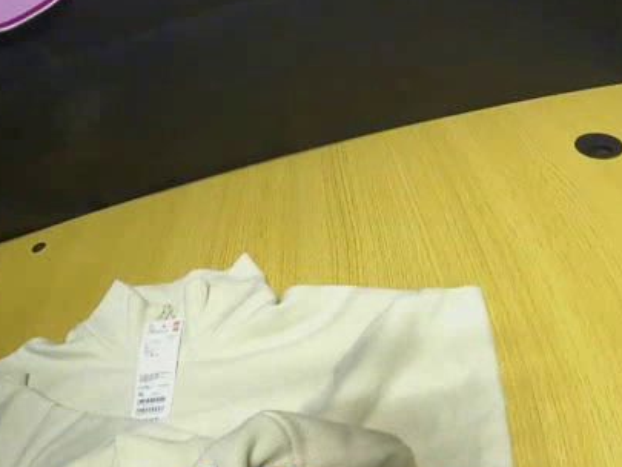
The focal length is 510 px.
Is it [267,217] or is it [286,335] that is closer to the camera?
[286,335]

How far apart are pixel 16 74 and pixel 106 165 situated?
18.8 cm

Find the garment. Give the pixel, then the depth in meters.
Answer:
(157,370), 0.380 meters

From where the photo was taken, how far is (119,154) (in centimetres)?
59.0

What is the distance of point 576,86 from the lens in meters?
0.576

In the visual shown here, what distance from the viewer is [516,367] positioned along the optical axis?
299mm

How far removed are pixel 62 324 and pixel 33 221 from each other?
0.253 meters

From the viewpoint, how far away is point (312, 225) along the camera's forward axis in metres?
0.508

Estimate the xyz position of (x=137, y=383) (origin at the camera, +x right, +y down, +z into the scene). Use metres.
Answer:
(-0.142, 0.143, 0.375)

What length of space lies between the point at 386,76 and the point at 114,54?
30.8 cm

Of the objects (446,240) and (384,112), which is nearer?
(446,240)

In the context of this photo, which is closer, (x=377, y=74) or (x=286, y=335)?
(x=286, y=335)

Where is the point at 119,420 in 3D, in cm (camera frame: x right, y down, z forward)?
(-14.8, 16.9, 34.3)

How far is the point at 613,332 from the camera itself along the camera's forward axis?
29.3cm

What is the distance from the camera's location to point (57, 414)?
351mm

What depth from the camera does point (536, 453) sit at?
0.797ft

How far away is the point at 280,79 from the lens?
0.539 meters

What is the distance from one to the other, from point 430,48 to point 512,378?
16.31 inches
